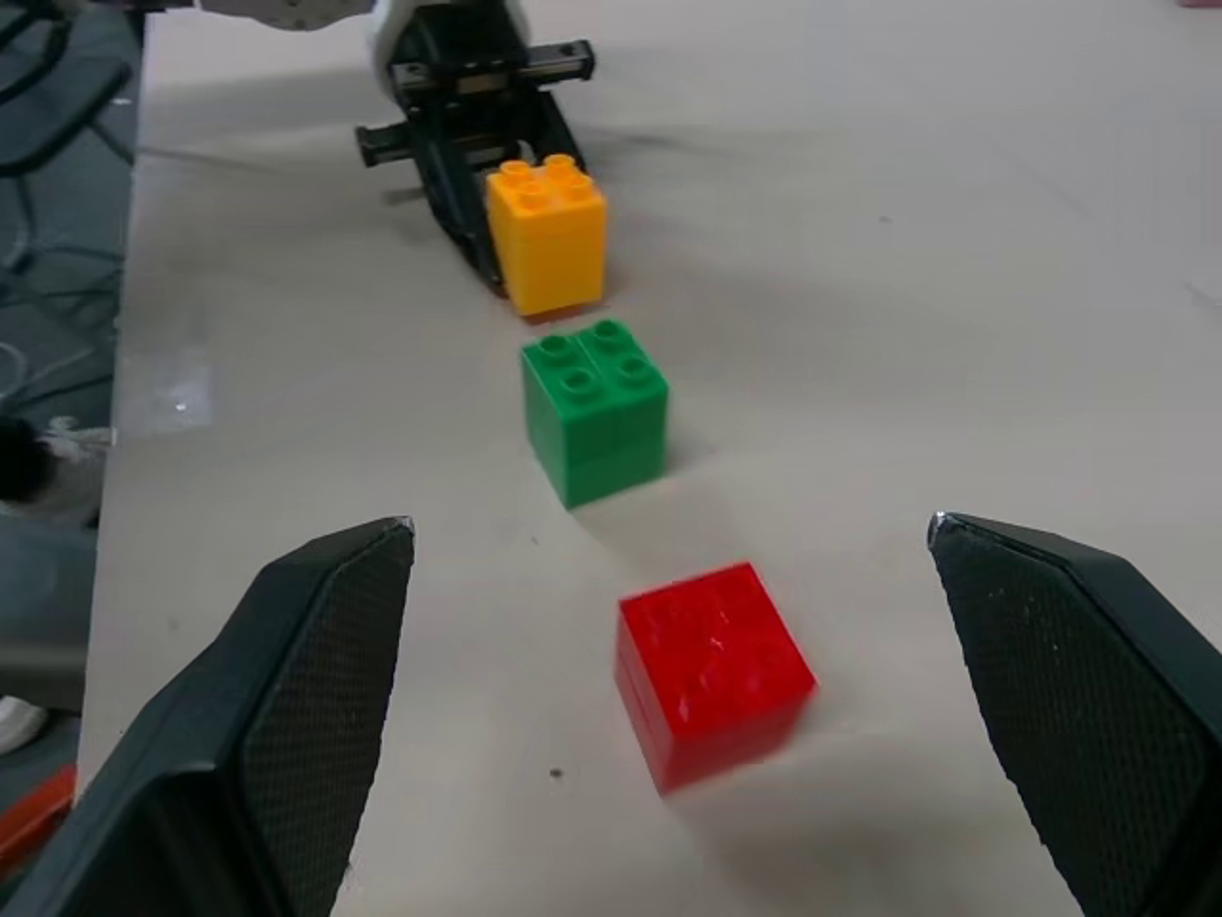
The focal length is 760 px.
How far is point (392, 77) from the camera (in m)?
0.272
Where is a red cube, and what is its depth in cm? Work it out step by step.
Location: (711, 669)
Edge pixels: (675, 583), (746, 760)
Apparent size = √((746 - 675)² + (760 - 583)²) = 191 px
Real size ≈ 3.9 cm
Distance from the camera = focal length × real size / apparent size = 760 × 3.9 / 191 = 15.5 cm
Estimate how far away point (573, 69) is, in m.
0.291
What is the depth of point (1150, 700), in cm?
6.2
